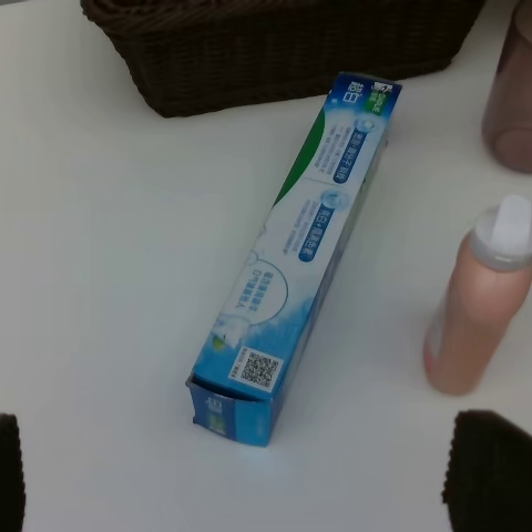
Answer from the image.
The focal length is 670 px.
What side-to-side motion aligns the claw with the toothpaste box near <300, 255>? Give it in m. Seen from the wrist camera, the toothpaste box near <300, 255> is offset from the fingertips by 0.041m to the right.
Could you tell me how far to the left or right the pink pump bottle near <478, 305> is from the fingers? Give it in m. In the left-right direction, the pink pump bottle near <478, 305> is displaced from the claw by 0.112m to the right.
